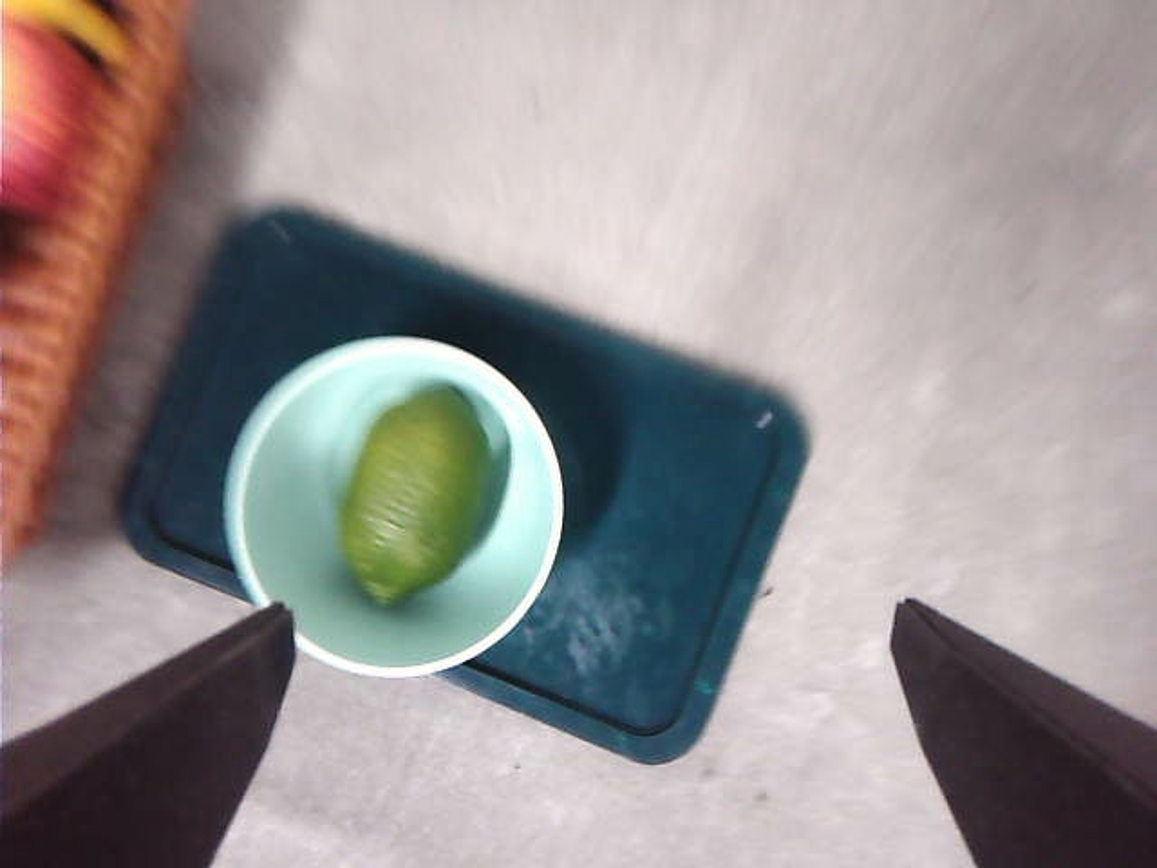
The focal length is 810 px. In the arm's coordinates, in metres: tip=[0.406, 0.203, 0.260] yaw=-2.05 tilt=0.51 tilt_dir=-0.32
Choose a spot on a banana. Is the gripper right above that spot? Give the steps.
Banana: at (91, 26)
Going straight down, the gripper lands at: (637, 571)
Error right in the image ~ -0.209 m
Error up in the image ~ 0.208 m
Image right, in the arm's axes = (cos(yaw), sin(yaw)) = (cos(-2.05), sin(-2.05)) = (-0.461, -0.887)
Image up, in the arm's axes = (-sin(yaw), cos(yaw)) = (0.887, -0.461)
Move = error right * image right + error up * image up = -0.209 * (-0.461, -0.887) + 0.208 * (0.887, -0.461) = (0.281, 0.089) m
Goal = tip + move = (0.406, 0.203) + (0.281, 0.089) = (0.687, 0.292) m
Length of the move = sqrt(0.281**2 + 0.089**2) = 0.295 m
Lined up (within 0.02 m)? 0.295 >= 0.02, so no
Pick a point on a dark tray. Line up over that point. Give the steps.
Dark tray: at (680, 456)
Going straight down, the gripper lands at: (637, 571)
Error right in the image ~ 0.018 m
Error up in the image ~ 0.049 m
Image right, in the arm's axes = (cos(yaw), sin(yaw)) = (cos(-2.05), sin(-2.05)) = (-0.461, -0.887)
Image up, in the arm's axes = (-sin(yaw), cos(yaw)) = (0.887, -0.461)
Move = error right * image right + error up * image up = 0.018 * (-0.461, -0.887) + 0.049 * (0.887, -0.461) = (0.035, -0.039) m
Goal = tip + move = (0.406, 0.203) + (0.035, -0.039) = (0.441, 0.164) m
Length of the move = sqrt(0.035**2 + (-0.039)**2) = 0.052 m
Lined up before the move (within 0.02 m)? 0.052 >= 0.02, so no
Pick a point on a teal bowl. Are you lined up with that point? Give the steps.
Teal bowl: at (299, 443)
Going straight down, the gripper lands at: (637, 571)
Error right in the image ~ -0.124 m
Error up in the image ~ 0.047 m
Image right, in the arm's axes = (cos(yaw), sin(yaw)) = (cos(-2.05), sin(-2.05)) = (-0.461, -0.887)
Image up, in the arm's axes = (-sin(yaw), cos(yaw)) = (0.887, -0.461)
Move = error right * image right + error up * image up = -0.124 * (-0.461, -0.887) + 0.047 * (0.887, -0.461) = (0.099, 0.088) m
Goal = tip + move = (0.406, 0.203) + (0.099, 0.088) = (0.505, 0.291) m
Length of the move = sqrt(0.099**2 + 0.088**2) = 0.132 m
Lined up (within 0.02 m)? 0.132 >= 0.02, so no
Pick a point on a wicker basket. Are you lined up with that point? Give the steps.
Wicker basket: at (62, 263)
Going straight down, the gripper lands at: (637, 571)
Error right in the image ~ -0.205 m
Error up in the image ~ 0.110 m
Image right, in the arm's axes = (cos(yaw), sin(yaw)) = (cos(-2.05), sin(-2.05)) = (-0.461, -0.887)
Image up, in the arm's axes = (-sin(yaw), cos(yaw)) = (0.887, -0.461)
Move = error right * image right + error up * image up = -0.205 * (-0.461, -0.887) + 0.110 * (0.887, -0.461) = (0.192, 0.131) m
Goal = tip + move = (0.406, 0.203) + (0.192, 0.131) = (0.598, 0.334) m
Length of the move = sqrt(0.192**2 + 0.131**2) = 0.232 m
Lined up (within 0.02 m)? 0.232 >= 0.02, so no
